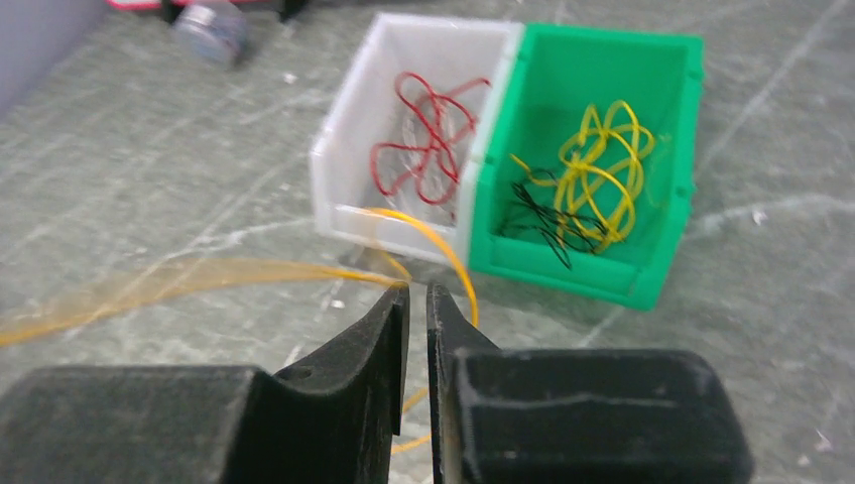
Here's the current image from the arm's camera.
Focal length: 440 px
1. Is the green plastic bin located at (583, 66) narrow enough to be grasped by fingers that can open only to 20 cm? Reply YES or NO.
YES
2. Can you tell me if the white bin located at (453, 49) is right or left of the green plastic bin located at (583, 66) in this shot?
left
